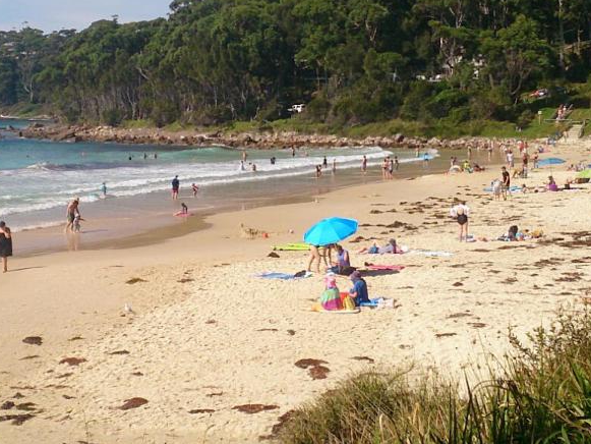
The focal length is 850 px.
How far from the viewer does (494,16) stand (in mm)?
70673

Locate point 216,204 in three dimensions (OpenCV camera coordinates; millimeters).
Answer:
(-2939, -664, 31150)

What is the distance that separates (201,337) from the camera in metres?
12.4

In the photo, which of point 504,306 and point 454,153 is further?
point 454,153

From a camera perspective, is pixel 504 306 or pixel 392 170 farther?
pixel 392 170

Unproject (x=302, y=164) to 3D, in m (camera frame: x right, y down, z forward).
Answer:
(0.38, -3.36, 49.29)

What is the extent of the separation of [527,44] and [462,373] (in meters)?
57.4

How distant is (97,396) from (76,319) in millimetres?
4086

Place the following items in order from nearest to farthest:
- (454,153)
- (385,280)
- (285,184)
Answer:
(385,280)
(285,184)
(454,153)

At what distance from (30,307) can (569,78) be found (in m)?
58.2

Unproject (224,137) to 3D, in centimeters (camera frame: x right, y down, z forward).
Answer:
(-635, -746, 7475)

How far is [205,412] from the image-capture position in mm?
9237

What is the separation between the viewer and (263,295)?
49.0ft

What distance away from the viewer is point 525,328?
450 inches

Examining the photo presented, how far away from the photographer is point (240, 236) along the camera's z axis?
2327 cm

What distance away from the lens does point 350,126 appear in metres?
69.3

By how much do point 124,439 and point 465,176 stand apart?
1219 inches

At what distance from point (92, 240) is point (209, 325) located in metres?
11.1

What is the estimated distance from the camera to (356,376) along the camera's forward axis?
25.4ft

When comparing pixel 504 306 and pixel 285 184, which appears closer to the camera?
pixel 504 306

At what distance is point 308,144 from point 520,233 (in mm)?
47490

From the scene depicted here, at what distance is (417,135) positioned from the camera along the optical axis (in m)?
63.3

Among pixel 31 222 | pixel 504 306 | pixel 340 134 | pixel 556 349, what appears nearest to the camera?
pixel 556 349
